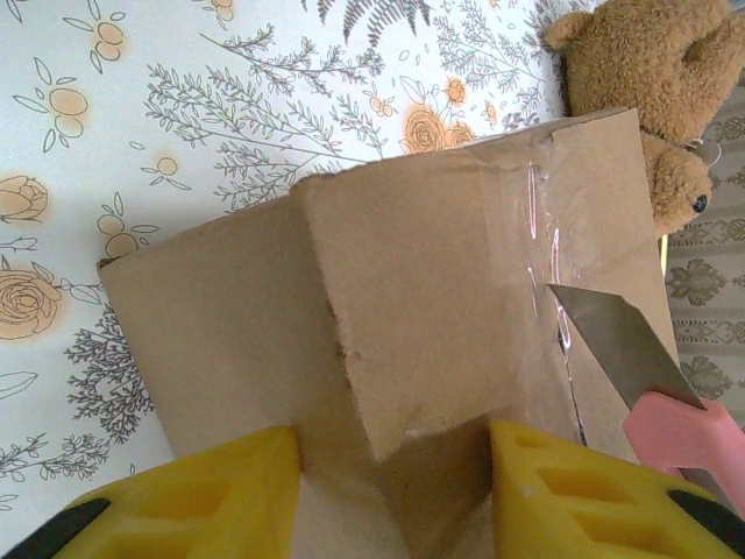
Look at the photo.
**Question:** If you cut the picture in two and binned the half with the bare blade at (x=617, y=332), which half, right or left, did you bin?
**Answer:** right

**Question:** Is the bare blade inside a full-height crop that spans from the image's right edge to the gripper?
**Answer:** yes

